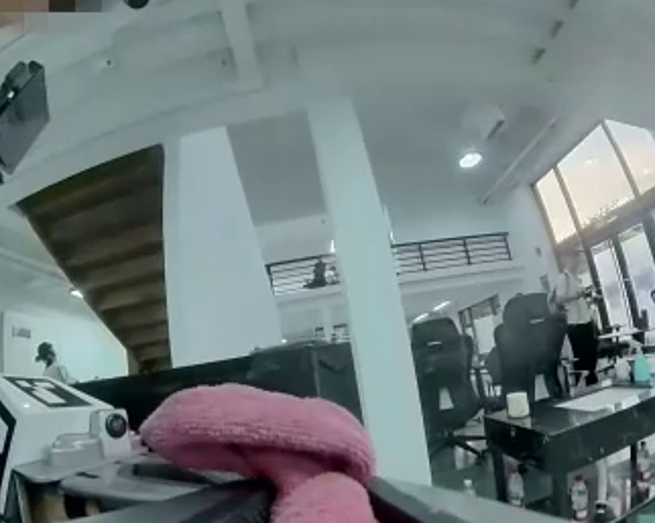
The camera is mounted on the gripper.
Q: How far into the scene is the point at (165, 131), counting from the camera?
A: 5.7 ft
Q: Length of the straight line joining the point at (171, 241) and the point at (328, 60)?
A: 4.4 ft
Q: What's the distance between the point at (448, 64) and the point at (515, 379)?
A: 6.6 ft
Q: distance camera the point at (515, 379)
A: 5.7 ft
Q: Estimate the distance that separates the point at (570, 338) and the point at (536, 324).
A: 1.1 ft
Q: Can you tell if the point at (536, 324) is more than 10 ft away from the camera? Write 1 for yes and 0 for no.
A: 0
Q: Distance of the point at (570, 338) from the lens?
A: 5.6 ft
